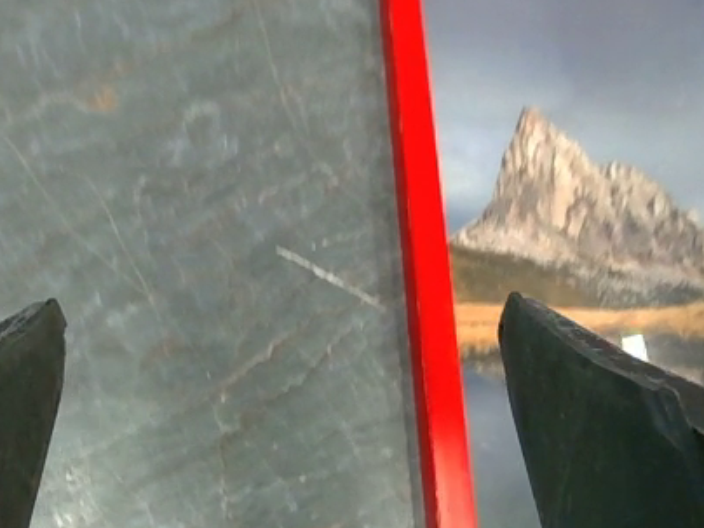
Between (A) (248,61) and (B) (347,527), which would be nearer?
(B) (347,527)

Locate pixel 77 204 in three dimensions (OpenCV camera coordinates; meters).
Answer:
(-0.152, -0.033, 0.407)

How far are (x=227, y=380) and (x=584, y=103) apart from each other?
0.29 metres

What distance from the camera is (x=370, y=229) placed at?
1.450 feet

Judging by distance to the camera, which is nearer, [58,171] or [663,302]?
[58,171]

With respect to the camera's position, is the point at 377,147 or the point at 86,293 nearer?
the point at 86,293

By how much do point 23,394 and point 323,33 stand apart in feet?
1.25

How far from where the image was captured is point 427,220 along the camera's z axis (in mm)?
439

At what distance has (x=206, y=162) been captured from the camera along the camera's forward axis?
1.406 feet

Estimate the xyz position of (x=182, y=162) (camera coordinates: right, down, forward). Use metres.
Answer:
(-0.098, -0.058, 0.425)

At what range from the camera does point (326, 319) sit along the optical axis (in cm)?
42.4

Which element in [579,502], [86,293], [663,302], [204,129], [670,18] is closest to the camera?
[579,502]

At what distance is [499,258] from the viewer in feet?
1.49

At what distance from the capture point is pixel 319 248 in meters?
0.43

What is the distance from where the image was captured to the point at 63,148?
41.2 cm

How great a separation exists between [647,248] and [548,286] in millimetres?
72

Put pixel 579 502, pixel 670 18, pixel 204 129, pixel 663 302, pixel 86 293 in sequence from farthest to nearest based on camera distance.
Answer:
1. pixel 670 18
2. pixel 663 302
3. pixel 204 129
4. pixel 86 293
5. pixel 579 502

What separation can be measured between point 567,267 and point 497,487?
0.443ft

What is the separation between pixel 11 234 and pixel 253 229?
0.433 ft

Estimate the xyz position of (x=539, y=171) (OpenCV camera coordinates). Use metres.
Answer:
(0.115, -0.057, 0.473)

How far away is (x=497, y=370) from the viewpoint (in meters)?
0.43

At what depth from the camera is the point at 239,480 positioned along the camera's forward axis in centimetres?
39.4

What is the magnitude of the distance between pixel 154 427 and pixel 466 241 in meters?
0.20
